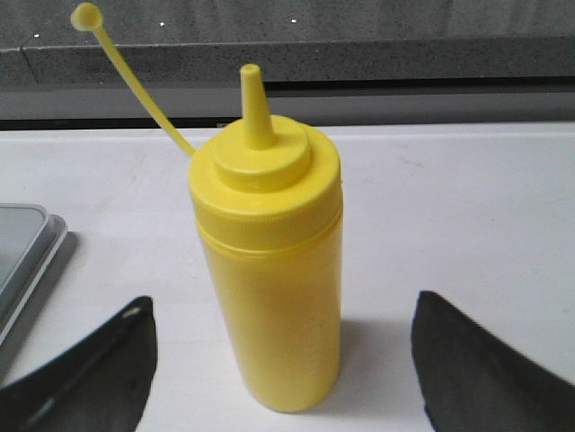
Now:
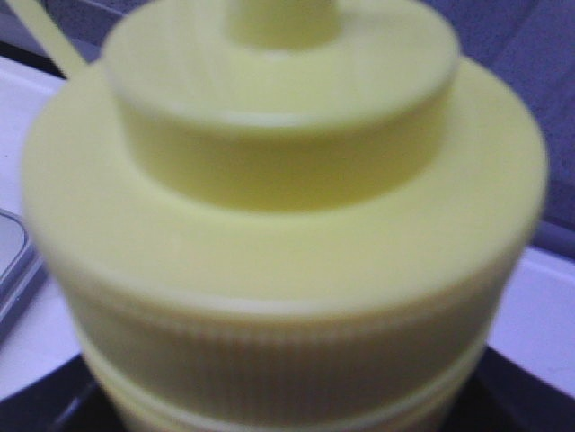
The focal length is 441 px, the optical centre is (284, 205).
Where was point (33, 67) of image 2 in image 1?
[40, 127]
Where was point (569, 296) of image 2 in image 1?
[555, 145]
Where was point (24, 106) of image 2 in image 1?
[37, 153]
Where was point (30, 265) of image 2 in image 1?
[57, 238]
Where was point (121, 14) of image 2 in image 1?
[87, 45]
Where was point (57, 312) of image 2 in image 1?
[90, 273]
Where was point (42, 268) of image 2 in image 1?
[71, 248]
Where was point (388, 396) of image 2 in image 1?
on the gripper
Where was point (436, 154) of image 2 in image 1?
out of view
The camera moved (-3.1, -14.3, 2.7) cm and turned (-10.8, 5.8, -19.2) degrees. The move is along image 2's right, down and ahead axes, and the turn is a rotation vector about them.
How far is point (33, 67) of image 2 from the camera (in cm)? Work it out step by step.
Same point in image 1: (40, 127)
Lens distortion: small
Corrected for the turn = (40, 127) rotated by (10.8, -5.8, 19.2) degrees = (18, -67)
Parallax in y = -67 − 67 = -134 px
Pixels from centre = -67 − 205 = -272 px
Depth = (focal length × move down − pixels from centre × move ahead) ÷ parallax = (441 × (-14.3) − (-272) × 2.7) ÷ (-134) = (-6306.3 − (-734.4)) ÷ (-134) = -5571.9 ÷ (-134) = 41.6 cm
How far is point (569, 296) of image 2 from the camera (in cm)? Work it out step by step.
Same point in image 1: (555, 145)
Lens distortion: small
Corrected for the turn = (555, 145) rotated by (10.8, -5.8, 19.2) degrees = (521, 149)
Parallax in y = 149 − 296 = -147 px
Pixels from centre = 149 − 205 = -56 px
Depth = (focal length × move down − pixels from centre × move ahead) ÷ parallax = (441 × (-14.3) − (-56) × 2.7) ÷ (-147) = (-6306.3 − (-151.2)) ÷ (-147) = -6155.1 ÷ (-147) = 41.9 cm
